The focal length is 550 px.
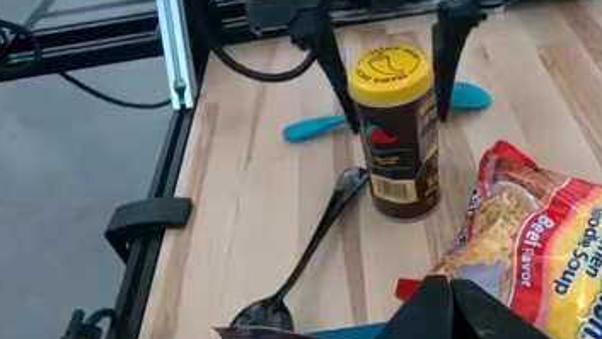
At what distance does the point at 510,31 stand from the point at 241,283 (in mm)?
362

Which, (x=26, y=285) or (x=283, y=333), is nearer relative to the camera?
(x=283, y=333)

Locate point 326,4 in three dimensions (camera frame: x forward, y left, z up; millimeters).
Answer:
(354, -18, 102)

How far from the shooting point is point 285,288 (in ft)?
1.12

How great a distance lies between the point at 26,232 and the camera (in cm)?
181.2

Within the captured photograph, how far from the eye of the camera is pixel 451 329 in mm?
77

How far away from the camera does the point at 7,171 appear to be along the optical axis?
208.5 cm

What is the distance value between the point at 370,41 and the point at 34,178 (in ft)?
5.70

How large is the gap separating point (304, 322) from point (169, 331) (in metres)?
0.09

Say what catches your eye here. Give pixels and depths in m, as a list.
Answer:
- yellow lid [391, 74]: 0.315 m
- black spoon [312, 247]: 0.366 m

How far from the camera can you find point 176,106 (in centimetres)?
54.5

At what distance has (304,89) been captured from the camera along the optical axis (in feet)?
1.74

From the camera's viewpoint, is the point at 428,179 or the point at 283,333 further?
the point at 428,179

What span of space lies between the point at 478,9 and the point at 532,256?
17.3 centimetres

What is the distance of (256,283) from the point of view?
1.199 ft

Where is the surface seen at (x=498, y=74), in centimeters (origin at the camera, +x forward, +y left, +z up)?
(48.1, -17.7, 8.6)

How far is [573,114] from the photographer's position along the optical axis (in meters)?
0.42
